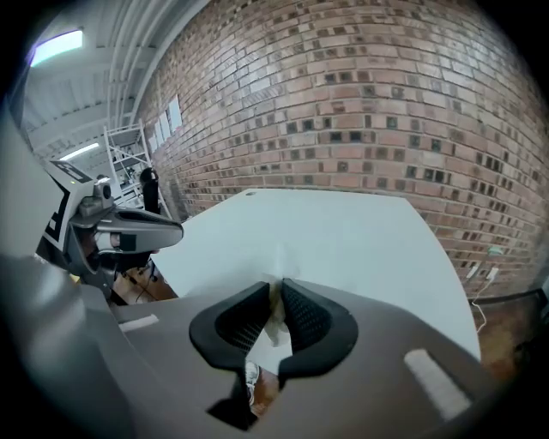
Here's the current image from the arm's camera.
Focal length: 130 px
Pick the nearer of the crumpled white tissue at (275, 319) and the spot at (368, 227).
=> the crumpled white tissue at (275, 319)
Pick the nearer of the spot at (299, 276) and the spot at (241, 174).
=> the spot at (299, 276)
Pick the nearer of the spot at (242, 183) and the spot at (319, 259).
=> the spot at (319, 259)
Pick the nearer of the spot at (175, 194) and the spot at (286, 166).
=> the spot at (286, 166)
